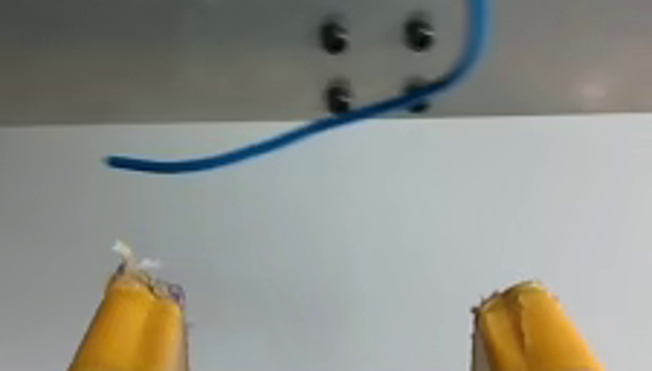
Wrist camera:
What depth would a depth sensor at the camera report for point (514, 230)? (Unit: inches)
24.4
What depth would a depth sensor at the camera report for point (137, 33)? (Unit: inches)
11.4
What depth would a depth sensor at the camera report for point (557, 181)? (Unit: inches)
25.4
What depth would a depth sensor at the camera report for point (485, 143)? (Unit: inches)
25.5
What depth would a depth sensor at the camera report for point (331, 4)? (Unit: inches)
10.9
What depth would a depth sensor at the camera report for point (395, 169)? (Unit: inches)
25.0
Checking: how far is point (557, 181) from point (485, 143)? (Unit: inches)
2.3
